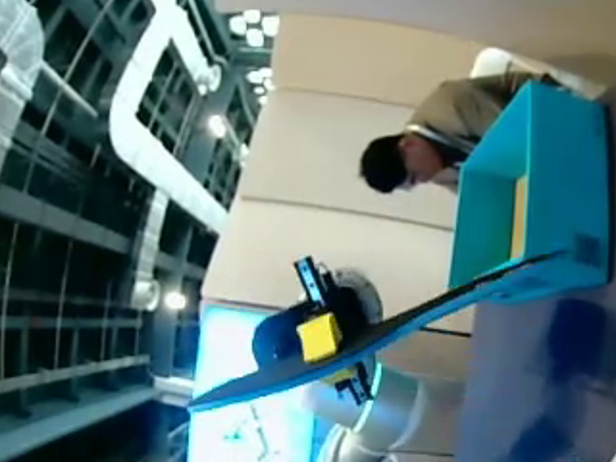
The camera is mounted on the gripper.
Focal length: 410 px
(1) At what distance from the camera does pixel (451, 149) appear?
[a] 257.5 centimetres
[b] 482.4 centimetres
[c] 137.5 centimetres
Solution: c
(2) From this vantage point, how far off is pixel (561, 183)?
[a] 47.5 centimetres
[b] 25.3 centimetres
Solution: a
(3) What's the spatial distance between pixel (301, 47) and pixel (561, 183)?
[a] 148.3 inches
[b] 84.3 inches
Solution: b
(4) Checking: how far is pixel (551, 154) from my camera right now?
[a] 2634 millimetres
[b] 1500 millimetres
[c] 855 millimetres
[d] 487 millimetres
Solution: d
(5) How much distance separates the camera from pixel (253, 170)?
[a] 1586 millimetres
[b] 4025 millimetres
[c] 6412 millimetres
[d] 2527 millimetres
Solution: d
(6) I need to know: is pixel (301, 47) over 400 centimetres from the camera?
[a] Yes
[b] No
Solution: b
